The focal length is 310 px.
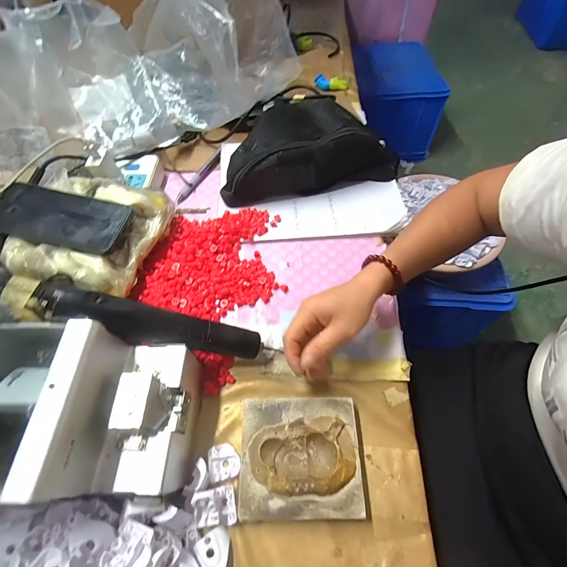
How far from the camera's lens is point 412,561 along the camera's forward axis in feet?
0.914

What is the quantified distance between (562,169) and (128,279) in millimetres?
447

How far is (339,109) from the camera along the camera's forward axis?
0.490 metres

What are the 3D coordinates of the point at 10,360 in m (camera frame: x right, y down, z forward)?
(-0.233, 0.065, 0.264)

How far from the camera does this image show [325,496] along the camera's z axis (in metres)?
0.283

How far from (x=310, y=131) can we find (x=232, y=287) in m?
0.262

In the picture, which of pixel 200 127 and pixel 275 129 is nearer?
pixel 275 129

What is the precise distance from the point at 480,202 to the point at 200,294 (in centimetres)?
35.6

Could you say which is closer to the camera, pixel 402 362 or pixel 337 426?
pixel 337 426

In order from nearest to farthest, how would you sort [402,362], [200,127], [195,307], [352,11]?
[402,362], [195,307], [200,127], [352,11]

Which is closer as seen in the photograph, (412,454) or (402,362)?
(412,454)

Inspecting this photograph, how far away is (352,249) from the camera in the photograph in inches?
17.80

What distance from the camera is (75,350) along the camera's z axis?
0.240 metres

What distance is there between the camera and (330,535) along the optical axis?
0.946 feet

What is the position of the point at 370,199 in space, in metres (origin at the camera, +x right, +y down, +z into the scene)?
(0.141, -0.136, 0.503)

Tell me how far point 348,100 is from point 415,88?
1.001 metres

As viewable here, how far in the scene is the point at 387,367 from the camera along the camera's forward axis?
362mm

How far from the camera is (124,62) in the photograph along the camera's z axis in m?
0.556

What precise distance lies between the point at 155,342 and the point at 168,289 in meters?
0.112

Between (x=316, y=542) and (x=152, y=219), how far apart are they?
42.1cm

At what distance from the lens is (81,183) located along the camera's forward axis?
1.396 ft

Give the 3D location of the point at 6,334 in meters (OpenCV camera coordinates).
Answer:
(-0.234, 0.043, 0.261)

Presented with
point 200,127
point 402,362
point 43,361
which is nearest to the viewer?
point 43,361
